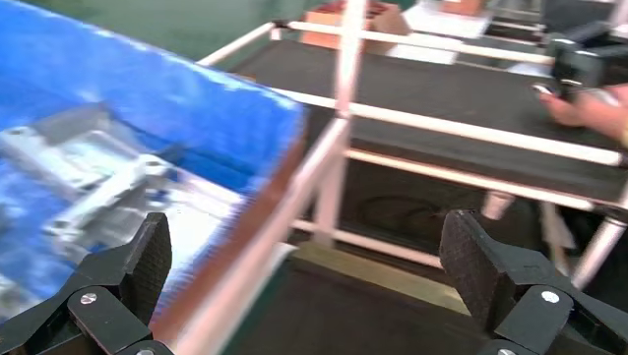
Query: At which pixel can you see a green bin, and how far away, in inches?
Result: I can't spot any green bin.
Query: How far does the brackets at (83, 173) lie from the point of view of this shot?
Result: 13 in.
